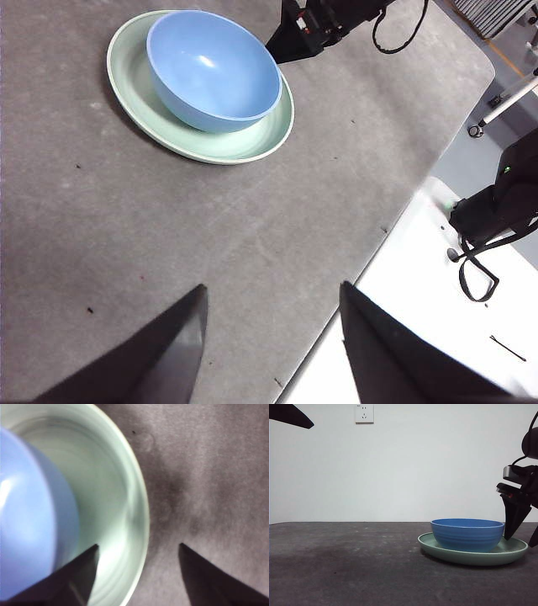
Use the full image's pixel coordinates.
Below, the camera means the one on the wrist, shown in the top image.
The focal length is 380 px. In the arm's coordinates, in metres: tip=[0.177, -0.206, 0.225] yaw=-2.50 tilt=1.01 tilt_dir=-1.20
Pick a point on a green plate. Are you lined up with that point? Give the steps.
Green plate: pixel (251, 142)
Where the gripper would land, going straight down: (169, 389)
Gap right in the picture ≈ 0.050 m
Gap up in the picture ≈ 0.247 m
Picture right, in the arm's axes = (cos(yaw), sin(yaw)) = (cos(-2.50), sin(-2.50)) = (-0.801, -0.598)
Picture up, in the arm's axes = (-sin(yaw), cos(yaw)) = (0.598, -0.801)
Move = gap right × picture right + gap up × picture up = 0.050 × (-0.801, -0.598) + 0.247 × (0.598, -0.801) = (0.108, -0.228) m
Target = tip + move = (0.177, -0.206) + (0.108, -0.228) = (0.285, -0.434) m
Distance to move = √(0.108² + (-0.228)²) = 0.252 m
Lined up (within 0.02 m)? 0.252 ≥ 0.02, so no
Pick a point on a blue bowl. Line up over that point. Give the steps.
Blue bowl: pixel (213, 73)
Where the gripper would land, going straight down: (169, 389)
Gap right in the picture ≈ -0.003 m
Gap up in the picture ≈ 0.329 m
Picture right, in the arm's axes = (cos(yaw), sin(yaw)) = (cos(-2.50), sin(-2.50)) = (-0.801, -0.598)
Picture up, in the arm's axes = (-sin(yaw), cos(yaw)) = (0.598, -0.801)
Move = gap right × picture right + gap up × picture up = -0.003 × (-0.801, -0.598) + 0.329 × (0.598, -0.801) = (0.199, -0.262) m
Target = tip + move = (0.177, -0.206) + (0.199, -0.262) = (0.376, -0.468) m
Distance to move = √(0.199² + (-0.262)²) = 0.329 m
Lined up before the move (within 0.02 m)? 0.329 ≥ 0.02, so no
